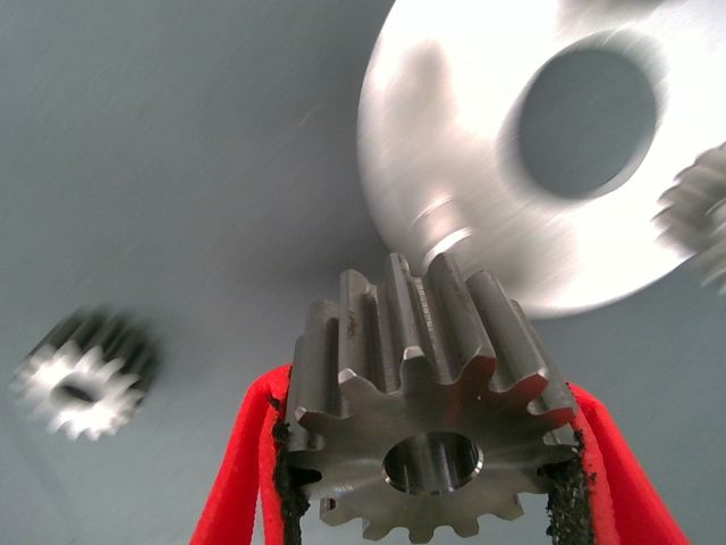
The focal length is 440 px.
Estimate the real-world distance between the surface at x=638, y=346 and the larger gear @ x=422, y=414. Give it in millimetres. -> 167 millimetres.
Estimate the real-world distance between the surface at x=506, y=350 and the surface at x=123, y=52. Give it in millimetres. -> 134 millimetres.
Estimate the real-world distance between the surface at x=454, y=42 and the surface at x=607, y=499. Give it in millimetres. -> 117 millimetres.
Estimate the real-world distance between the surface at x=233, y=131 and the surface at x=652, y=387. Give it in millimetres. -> 214 millimetres.
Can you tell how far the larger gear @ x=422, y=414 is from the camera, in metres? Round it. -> 0.07 metres.
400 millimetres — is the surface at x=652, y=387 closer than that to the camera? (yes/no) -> Yes.
